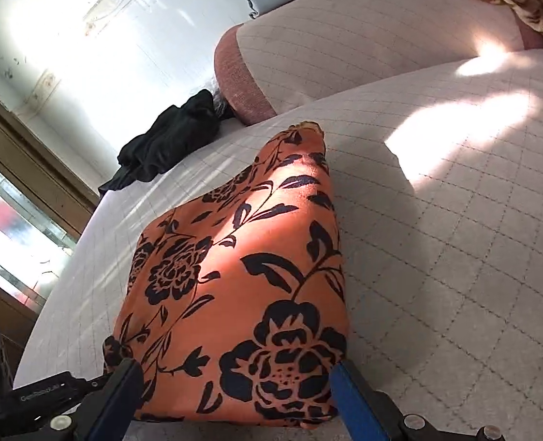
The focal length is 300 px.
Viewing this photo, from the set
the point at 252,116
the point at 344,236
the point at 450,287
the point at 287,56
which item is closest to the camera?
the point at 450,287

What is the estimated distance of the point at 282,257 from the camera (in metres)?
0.194

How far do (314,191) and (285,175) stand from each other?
38 mm

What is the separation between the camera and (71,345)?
1.172 ft

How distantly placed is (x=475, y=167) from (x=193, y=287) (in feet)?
0.934

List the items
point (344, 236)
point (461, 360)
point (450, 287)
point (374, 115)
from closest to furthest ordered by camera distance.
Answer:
point (461, 360), point (450, 287), point (344, 236), point (374, 115)

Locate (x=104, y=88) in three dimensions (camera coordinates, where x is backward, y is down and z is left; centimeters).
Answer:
(-91.6, -53.2, 59.0)

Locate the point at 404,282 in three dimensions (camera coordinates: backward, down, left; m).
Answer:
(-0.198, 0.040, -0.097)

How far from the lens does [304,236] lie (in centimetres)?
20.3

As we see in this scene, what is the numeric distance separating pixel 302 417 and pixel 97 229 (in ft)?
2.373

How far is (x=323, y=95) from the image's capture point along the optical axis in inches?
23.04

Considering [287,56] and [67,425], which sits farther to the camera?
[287,56]

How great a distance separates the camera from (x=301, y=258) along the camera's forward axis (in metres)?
0.190

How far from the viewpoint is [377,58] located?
506 millimetres

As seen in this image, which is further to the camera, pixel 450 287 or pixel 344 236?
pixel 344 236

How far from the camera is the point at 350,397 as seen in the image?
0.288 feet

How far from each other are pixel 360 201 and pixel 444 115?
18.8 centimetres

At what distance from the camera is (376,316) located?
18.8 centimetres

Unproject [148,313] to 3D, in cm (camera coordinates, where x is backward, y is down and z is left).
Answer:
(-23.7, 8.0, 10.9)

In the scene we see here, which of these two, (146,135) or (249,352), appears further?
(146,135)

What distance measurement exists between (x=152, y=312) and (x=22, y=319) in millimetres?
923

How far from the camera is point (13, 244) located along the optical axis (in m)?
0.793

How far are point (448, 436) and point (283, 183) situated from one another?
0.221 meters
